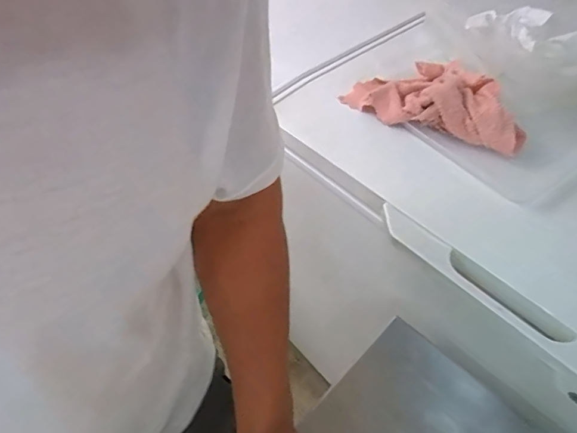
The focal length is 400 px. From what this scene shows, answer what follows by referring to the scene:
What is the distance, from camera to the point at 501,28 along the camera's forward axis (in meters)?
0.551

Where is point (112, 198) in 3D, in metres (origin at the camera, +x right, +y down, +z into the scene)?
(-0.081, -0.008, 0.185)

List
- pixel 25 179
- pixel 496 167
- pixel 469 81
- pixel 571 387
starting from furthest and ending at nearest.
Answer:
pixel 469 81 > pixel 496 167 > pixel 571 387 > pixel 25 179

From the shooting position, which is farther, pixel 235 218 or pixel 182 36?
pixel 235 218

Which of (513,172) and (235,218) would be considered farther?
(513,172)

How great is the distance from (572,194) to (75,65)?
520 millimetres

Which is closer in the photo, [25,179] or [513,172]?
[25,179]

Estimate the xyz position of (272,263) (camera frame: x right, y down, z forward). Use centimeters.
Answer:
(-1.5, 4.6, 39.2)

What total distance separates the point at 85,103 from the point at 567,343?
428 mm

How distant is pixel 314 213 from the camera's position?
62.4cm

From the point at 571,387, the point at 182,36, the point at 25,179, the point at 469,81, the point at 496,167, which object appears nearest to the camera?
the point at 25,179

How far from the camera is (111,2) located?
0.149 m

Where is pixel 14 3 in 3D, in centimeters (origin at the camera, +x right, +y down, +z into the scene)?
(-8.7, -6.7, 12.7)

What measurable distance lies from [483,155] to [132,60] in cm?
44.7

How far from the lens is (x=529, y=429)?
0.430 metres

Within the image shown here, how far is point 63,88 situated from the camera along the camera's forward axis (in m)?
0.147

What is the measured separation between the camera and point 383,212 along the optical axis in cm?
49.1

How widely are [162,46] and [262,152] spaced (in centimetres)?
12.7

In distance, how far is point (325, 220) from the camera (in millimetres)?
613

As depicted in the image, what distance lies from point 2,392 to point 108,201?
107mm

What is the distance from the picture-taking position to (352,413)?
446mm

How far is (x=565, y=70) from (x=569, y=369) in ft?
1.209

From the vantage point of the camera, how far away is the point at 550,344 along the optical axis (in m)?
0.364
